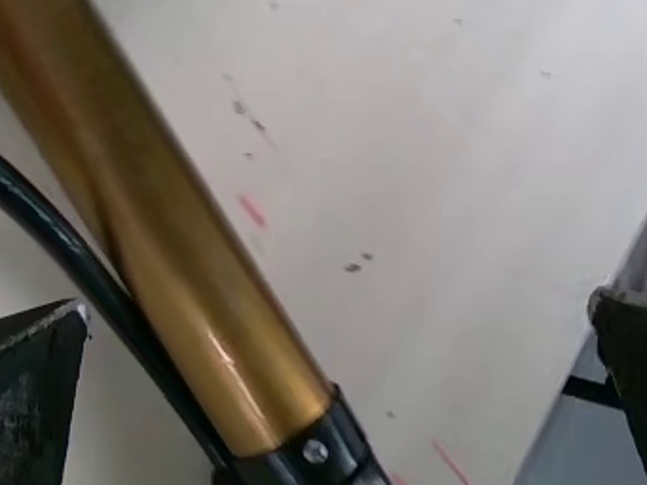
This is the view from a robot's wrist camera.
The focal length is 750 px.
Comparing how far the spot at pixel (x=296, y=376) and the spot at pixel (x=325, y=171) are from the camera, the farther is the spot at pixel (x=325, y=171).
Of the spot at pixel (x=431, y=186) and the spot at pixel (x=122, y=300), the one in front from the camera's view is the spot at pixel (x=122, y=300).
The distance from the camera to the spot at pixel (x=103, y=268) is 15.9cm.
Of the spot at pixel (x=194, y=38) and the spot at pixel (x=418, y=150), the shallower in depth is the spot at pixel (x=194, y=38).
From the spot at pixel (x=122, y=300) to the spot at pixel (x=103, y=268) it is 0.8cm.
